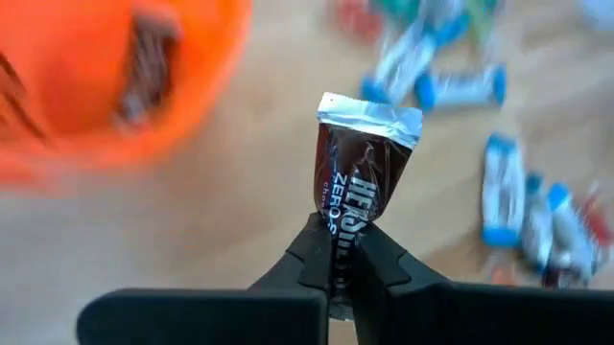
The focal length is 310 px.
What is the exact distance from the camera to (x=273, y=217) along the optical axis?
226mm

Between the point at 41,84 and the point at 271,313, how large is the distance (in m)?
0.244

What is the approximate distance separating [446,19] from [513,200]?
0.167 meters

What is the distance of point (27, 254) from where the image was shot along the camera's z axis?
18.7 cm

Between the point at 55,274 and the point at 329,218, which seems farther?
the point at 55,274

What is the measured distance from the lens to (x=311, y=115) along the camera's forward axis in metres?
0.242

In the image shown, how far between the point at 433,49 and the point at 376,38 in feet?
0.170

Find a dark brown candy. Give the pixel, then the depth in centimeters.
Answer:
(363, 168), 8.9 centimeters

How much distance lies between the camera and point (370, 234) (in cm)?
8.5

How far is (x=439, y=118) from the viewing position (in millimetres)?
271

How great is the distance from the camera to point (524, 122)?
29.5 centimetres

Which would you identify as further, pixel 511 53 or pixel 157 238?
pixel 511 53

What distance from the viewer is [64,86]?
200 millimetres

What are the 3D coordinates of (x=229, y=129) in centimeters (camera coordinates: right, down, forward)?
(-5.7, -3.3, 22.5)

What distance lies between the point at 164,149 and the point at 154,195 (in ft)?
0.104

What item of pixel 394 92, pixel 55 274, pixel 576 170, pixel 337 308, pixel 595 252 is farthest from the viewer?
pixel 576 170

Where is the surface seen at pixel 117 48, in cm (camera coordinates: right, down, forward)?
(-13.1, -8.7, 21.0)

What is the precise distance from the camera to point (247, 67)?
0.233 meters
